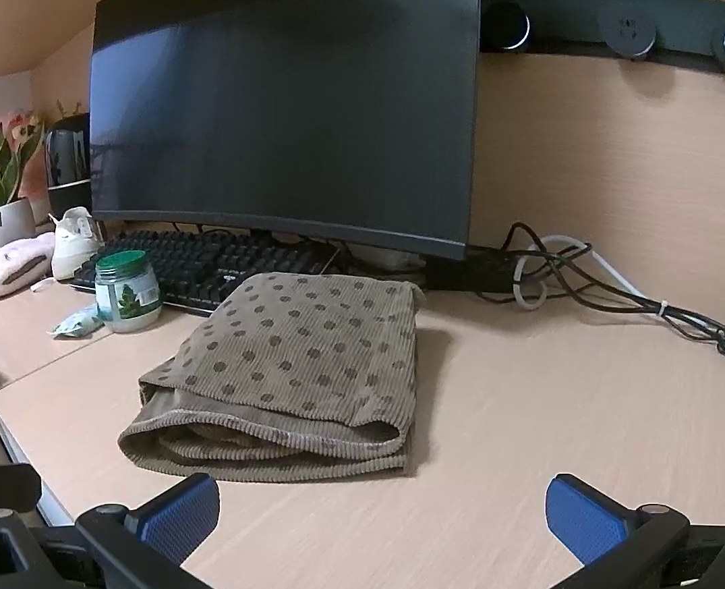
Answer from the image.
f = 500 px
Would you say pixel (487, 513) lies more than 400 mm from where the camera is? No
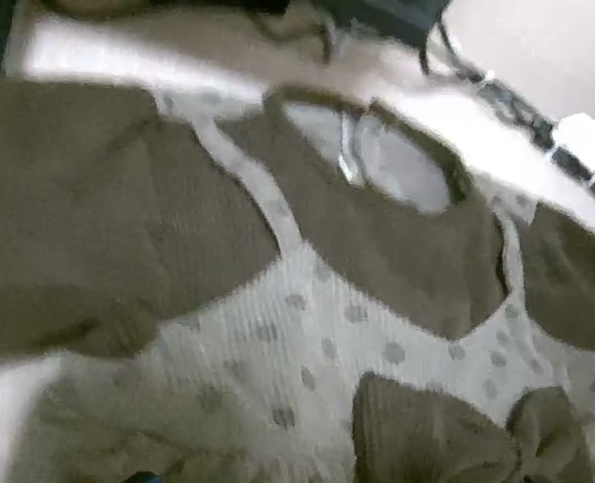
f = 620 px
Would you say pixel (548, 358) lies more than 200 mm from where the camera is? Yes
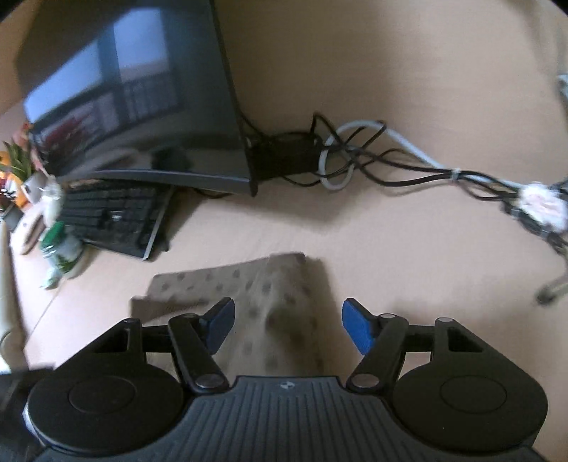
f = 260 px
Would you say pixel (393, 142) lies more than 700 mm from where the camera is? No
